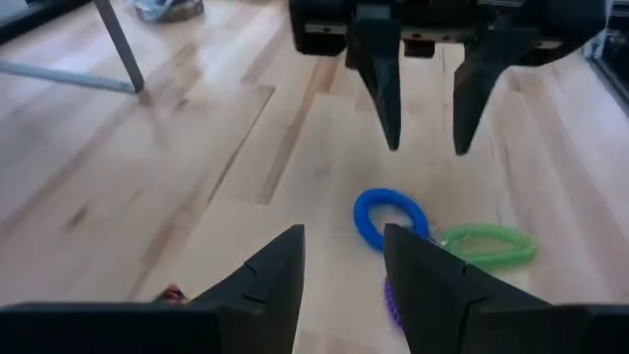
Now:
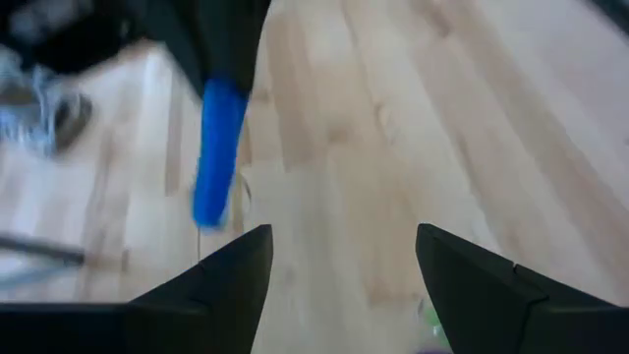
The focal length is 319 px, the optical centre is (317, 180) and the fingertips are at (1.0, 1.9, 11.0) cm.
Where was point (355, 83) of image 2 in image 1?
[434, 86]
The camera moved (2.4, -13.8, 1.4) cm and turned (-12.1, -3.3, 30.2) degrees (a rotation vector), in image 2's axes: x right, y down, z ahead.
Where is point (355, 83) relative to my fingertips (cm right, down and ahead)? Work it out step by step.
In image 1: (434, 86)
Lens distortion: small
Corrected for the turn = (434, 86) rotated by (12.1, 3.3, -30.2) degrees = (378, -53)
Disparity in y = -53 - 83 = -136 px
Pixels from centre = -53 - 180 = -233 px
Depth = (focal length * move down - pixels from centre * move ahead) / disparity = (319 * (-13.8) - (-233) * 1.4) / (-136) = (-4402.2 - (-326.2)) / (-136) = -4076 / (-136) = 30.0 cm
Right of the camera = (x - centre x) * depth / focal length = (355 - 317) * 30.0 / 319 = 3.6 cm
Down from the camera = (y - centre y) * depth / focal length = (83 - 180) * 30.0 / 319 = -9.1 cm
Offset = (right, down, depth) - fingertips = (3.6, -9.1, 30.0) - (1.0, 1.9, 11.0) = (2.6, -11.0, 19.0) cm
Would closing now pinch that exact spot? no
